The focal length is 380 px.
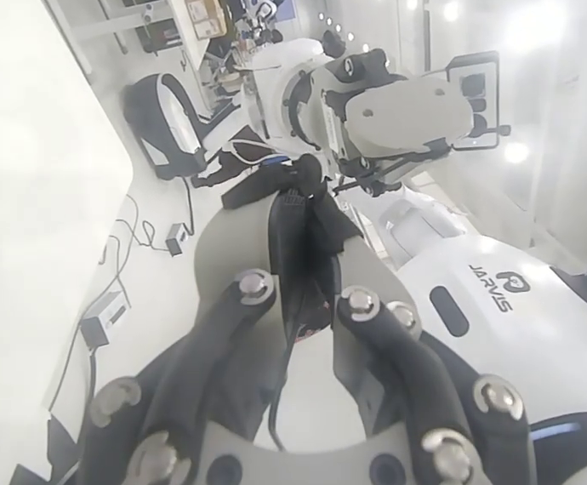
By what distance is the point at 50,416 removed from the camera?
2.954 ft

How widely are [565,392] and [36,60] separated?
0.82 meters

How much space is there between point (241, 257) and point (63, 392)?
1.59 m

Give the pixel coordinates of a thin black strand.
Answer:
[273, 413]

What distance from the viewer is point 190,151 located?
2.50 metres

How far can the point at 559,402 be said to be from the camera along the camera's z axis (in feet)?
1.18

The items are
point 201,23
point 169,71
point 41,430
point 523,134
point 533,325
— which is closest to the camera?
point 533,325

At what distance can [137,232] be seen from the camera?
2.25 meters

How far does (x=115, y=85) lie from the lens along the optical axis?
7.692ft

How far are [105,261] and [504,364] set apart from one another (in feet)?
6.08

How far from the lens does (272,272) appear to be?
0.10 m

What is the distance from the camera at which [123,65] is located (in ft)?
8.23

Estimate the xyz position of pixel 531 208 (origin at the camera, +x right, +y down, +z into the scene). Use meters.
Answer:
(3.243, -0.491, 4.919)

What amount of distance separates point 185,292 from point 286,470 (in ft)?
8.72

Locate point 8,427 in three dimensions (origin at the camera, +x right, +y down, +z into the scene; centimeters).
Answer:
(-28.3, 18.1, 42.3)

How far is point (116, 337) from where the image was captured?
1.78m

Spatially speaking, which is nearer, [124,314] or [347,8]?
[124,314]
